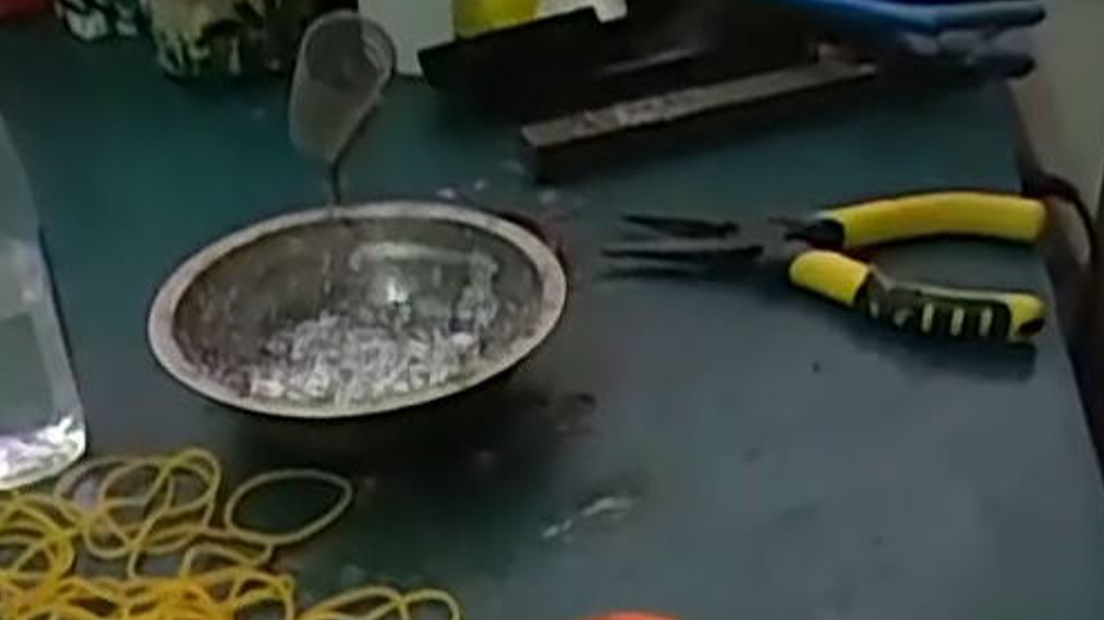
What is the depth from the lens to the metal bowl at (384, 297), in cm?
47.1
